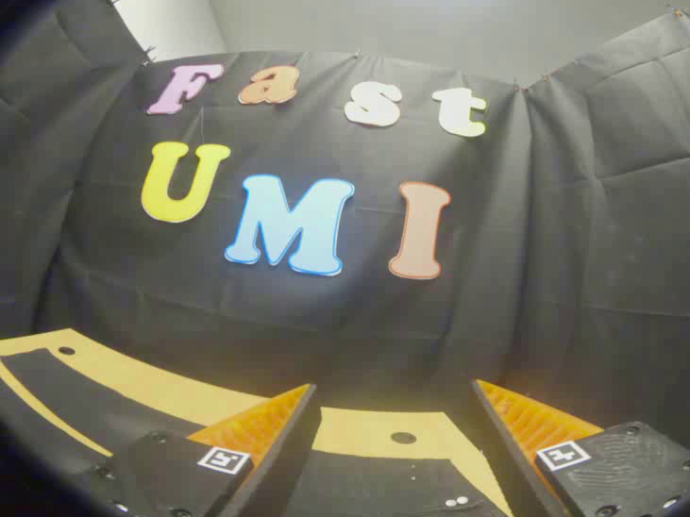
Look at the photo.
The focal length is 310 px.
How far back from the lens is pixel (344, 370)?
0.861 meters

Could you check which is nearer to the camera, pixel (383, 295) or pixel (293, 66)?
pixel (383, 295)

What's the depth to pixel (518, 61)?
0.988 meters

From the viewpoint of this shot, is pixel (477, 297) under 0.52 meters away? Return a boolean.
false

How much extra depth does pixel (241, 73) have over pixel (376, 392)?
0.252 meters

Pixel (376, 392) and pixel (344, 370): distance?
0.132 meters

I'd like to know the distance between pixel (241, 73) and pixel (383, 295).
1.280 meters

